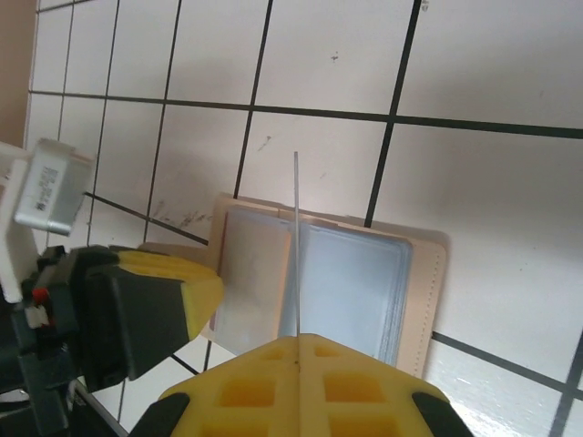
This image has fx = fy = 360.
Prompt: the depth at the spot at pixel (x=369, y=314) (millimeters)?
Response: Looks like 183 millimeters.

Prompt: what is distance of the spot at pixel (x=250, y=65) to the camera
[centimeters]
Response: 24.2 centimeters from the camera.

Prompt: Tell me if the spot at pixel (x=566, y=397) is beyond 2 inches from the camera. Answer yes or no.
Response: Yes.

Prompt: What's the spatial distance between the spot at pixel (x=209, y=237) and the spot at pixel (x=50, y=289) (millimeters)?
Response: I get 117 millimeters.

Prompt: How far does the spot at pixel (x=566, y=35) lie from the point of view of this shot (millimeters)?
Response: It's about 142 millimeters away.

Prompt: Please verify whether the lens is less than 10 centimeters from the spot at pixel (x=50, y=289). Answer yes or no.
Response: No.

